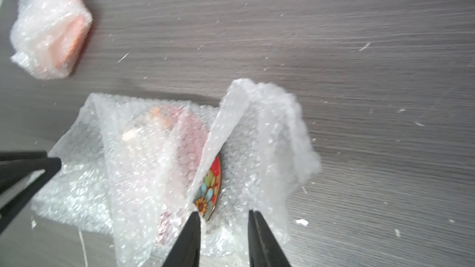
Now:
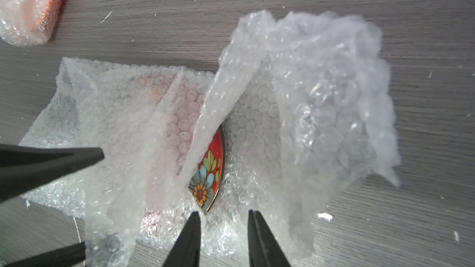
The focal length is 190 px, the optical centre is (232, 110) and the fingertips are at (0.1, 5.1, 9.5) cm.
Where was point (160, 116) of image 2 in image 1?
[172, 141]
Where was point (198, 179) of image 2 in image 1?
[199, 194]
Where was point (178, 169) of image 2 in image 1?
[188, 183]
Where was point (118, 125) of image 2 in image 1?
[136, 149]
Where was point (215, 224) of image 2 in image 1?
[214, 230]
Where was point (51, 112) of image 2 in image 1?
[70, 137]
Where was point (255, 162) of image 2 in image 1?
[247, 177]
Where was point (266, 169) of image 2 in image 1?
[256, 181]
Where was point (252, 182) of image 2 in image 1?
[245, 193]
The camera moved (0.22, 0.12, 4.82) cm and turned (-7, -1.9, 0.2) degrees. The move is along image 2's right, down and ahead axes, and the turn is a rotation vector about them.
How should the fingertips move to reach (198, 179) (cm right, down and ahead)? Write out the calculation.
Same point in image 1: (199, 194)
Lens distortion: small, but non-square pixels can throw off triangulation
Estimated depth ~ 15.2 cm
Right of the camera ~ -2.7 cm
Down from the camera ~ 5.2 cm
Offset = (right, down, depth) - fingertips = (-2.7, 5.2, 15.2) - (0.1, 5.1, 9.5) = (-2.8, 0.1, 5.7) cm
Would closing now pinch that exact spot? no
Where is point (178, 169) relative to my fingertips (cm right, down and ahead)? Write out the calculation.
Same point in image 1: (188, 183)
Lens distortion: small, but non-square pixels can throw off triangulation
Estimated depth ~ 15.5 cm
Right of the camera ~ -4.3 cm
Down from the camera ~ 4.5 cm
Offset = (right, down, depth) - fingertips = (-4.3, 4.5, 15.5) - (0.1, 5.1, 9.5) = (-4.4, -0.6, 6.0) cm
Would closing now pinch that exact spot? no
